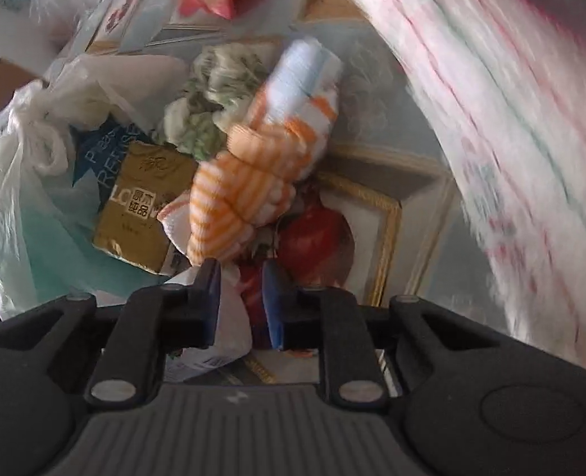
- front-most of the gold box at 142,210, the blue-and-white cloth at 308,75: the blue-and-white cloth
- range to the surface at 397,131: 0.18 metres
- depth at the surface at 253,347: 0.20 metres
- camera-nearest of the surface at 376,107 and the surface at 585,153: the surface at 585,153
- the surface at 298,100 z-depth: 0.18 metres
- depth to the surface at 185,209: 0.19 metres
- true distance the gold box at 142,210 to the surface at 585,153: 0.22 metres
